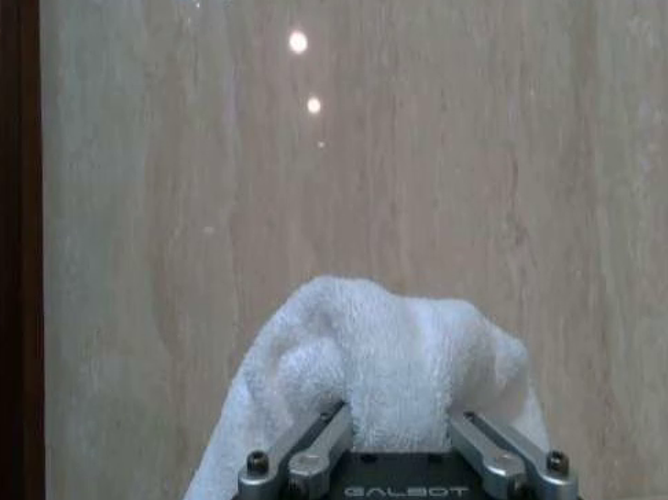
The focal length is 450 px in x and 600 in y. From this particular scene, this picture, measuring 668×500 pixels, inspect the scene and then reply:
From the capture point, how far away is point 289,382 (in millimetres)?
153

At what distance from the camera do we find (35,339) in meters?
0.325

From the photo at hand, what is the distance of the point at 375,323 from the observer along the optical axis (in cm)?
15.0

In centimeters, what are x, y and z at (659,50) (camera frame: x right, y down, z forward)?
(25.3, -11.7, 32.9)

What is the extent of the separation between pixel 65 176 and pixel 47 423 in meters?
0.133

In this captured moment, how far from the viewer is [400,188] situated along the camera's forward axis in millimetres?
330

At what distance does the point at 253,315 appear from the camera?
32.8cm

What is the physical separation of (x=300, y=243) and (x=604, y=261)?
0.228m

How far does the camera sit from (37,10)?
0.341 m

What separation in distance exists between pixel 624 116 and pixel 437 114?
0.478 ft

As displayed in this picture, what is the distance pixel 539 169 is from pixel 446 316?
21.4 cm

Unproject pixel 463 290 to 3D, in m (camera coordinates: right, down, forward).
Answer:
(0.096, 0.022, 0.325)

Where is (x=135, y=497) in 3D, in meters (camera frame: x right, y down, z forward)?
(-0.139, 0.131, 0.323)

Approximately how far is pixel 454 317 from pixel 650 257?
0.834 ft

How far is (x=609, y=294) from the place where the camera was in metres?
0.320

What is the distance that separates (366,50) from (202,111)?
126 millimetres

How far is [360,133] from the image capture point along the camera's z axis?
1.092ft

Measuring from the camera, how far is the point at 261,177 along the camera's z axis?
1.091 feet
